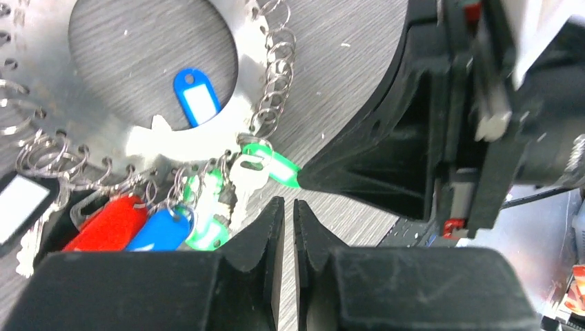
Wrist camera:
Input: which is further from the gripper's fingertips, the green tag at pixel [283, 168] or the blue tag at pixel [194, 87]? pick one.
1. the blue tag
2. the green tag
Output: 1. the blue tag
Input: Does the gripper overshoot the metal key at pixel [248, 178] with its fingertips when it advances 8.7cm in its pointing direction?
1. No
2. Yes
Output: 2. Yes
Input: When the red tag at pixel [110, 229] is moved to the blue tag at pixel [194, 87], is the motion up or down in the image?
1. up
2. down
Output: 1. up
Input: Direction check: does moving the red tag at pixel [110, 229] to the green tag at pixel [283, 168] mean going left or right in the image?
1. left
2. right
Output: 2. right
Input: In terms of the image's left and right, which way does the blue tag at pixel [194, 87] go to reach the black-tagged key at pixel [29, 193]?
1. right
2. left
Output: 2. left
